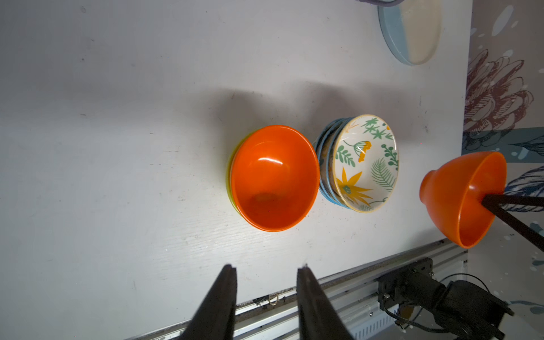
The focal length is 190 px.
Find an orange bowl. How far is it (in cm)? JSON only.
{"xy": [273, 176], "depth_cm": 26.3}
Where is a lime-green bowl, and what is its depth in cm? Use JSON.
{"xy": [229, 176], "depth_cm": 20.4}
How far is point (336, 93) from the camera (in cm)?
33.6
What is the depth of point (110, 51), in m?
0.20
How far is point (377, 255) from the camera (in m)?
0.41
